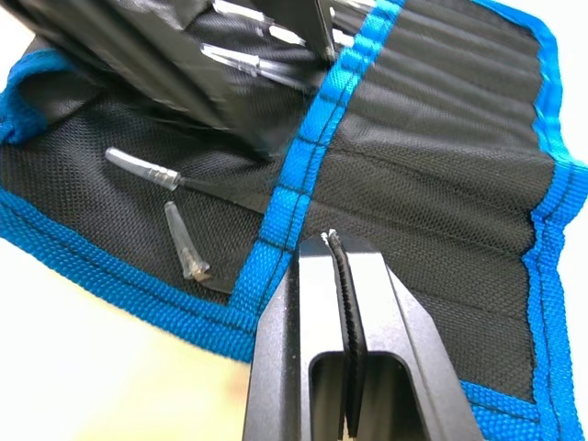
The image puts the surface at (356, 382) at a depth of 2.4 inches.
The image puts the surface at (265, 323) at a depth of 2.5 inches.
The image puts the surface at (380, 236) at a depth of 4.3 inches.
